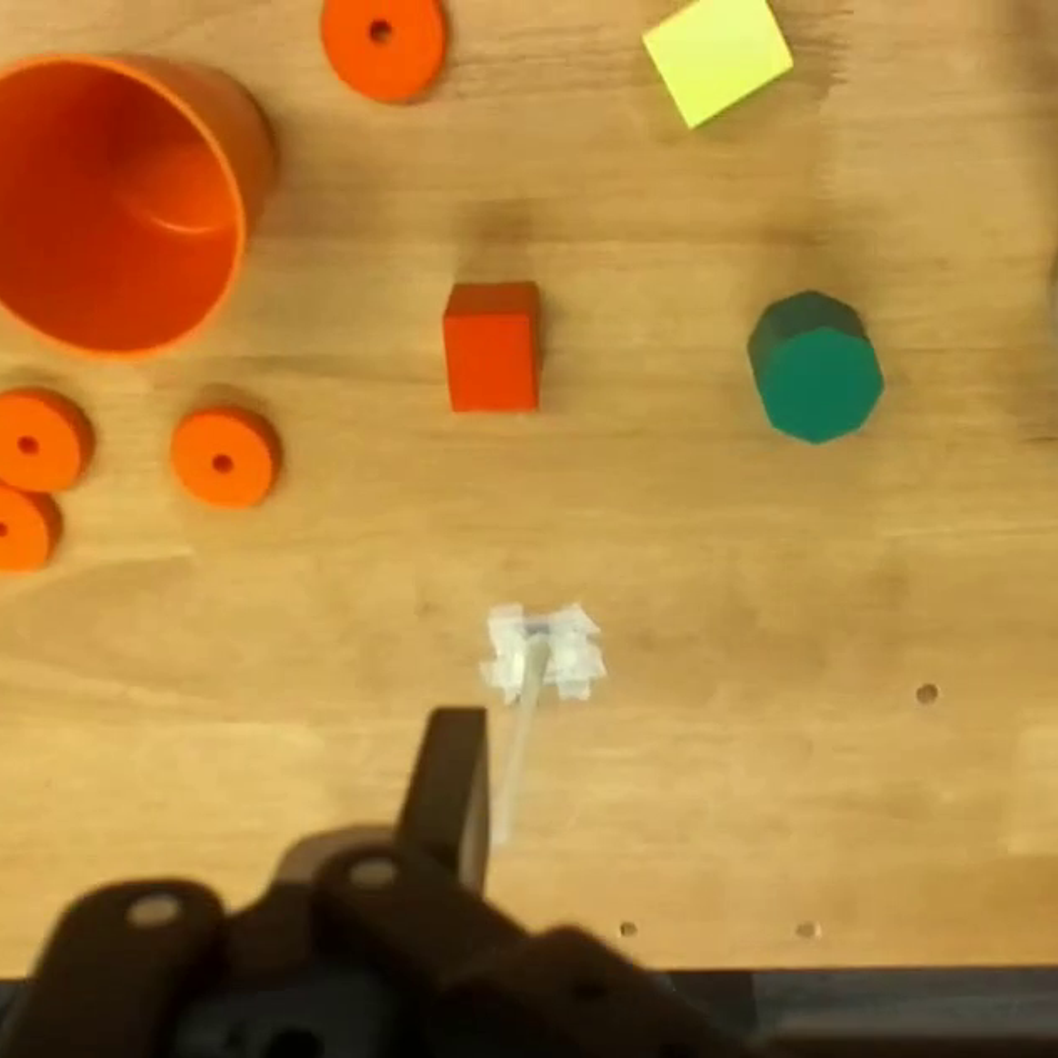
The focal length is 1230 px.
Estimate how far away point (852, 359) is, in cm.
37.9
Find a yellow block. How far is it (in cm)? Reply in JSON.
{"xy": [717, 59], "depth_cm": 34.7}
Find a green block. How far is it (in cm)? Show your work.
Position in the image: (821, 370)
Opposite edges: (790, 294), (838, 437)
Size in pixels = sqrt((838 - 790)**2 + (437 - 294)**2) = 151 px
True size ~ 5.0 cm
Depth = focal length * true size / size in pixels = 1230 * 5.0 / 151 = 40.7 cm
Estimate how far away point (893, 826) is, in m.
0.53
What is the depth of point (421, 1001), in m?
0.10
